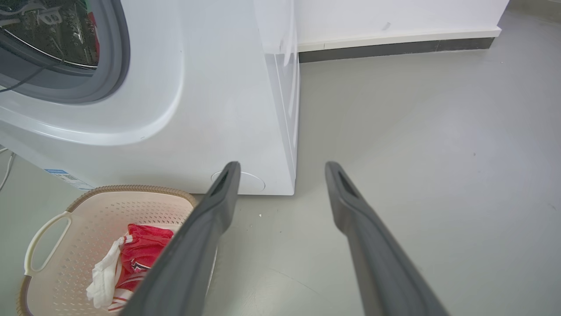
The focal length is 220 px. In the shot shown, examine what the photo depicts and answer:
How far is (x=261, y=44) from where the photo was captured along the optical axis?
0.698 feet

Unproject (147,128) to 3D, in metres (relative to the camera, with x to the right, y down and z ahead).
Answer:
(-0.217, -0.043, 0.350)

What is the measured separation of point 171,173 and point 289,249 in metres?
0.295

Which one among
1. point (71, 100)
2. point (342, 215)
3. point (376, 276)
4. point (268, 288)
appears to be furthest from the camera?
point (268, 288)

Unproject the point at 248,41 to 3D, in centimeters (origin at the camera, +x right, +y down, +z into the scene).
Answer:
(-3.0, -11.1, 20.9)

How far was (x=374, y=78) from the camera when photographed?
0.730m

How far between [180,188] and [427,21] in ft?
2.992

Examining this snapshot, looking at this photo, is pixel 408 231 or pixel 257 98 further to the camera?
pixel 408 231

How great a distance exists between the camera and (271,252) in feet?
1.491

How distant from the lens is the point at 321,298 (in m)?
0.393

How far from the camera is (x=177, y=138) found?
344 mm

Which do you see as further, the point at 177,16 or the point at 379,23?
the point at 379,23

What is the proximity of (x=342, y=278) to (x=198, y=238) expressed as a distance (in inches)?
16.73

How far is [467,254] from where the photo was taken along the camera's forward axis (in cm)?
39.5

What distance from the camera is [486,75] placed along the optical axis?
25.82 inches

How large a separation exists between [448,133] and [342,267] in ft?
1.475

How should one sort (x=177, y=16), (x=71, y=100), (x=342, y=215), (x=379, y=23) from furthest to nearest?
(x=379, y=23) → (x=71, y=100) → (x=177, y=16) → (x=342, y=215)

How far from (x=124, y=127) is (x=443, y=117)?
761 mm

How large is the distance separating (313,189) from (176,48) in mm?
404

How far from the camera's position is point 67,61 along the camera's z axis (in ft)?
1.237

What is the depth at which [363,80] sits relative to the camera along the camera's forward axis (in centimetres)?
73.5

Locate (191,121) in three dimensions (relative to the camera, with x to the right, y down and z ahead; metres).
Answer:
(-0.126, -0.047, 0.309)

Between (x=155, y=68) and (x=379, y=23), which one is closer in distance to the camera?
(x=155, y=68)
